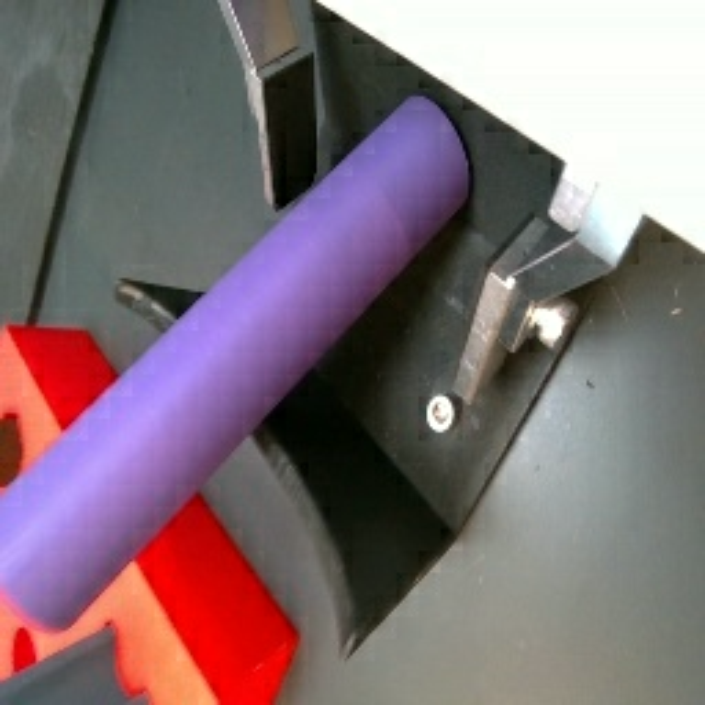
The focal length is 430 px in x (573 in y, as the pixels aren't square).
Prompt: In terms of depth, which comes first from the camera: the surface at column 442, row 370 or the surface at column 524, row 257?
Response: surface at column 524, row 257

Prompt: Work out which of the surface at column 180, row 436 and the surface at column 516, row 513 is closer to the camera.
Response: surface at column 180, row 436

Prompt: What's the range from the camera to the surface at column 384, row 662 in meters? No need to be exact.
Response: 0.18

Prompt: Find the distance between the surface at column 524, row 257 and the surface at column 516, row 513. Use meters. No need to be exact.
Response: 0.07

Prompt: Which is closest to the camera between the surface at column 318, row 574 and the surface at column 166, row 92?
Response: surface at column 318, row 574

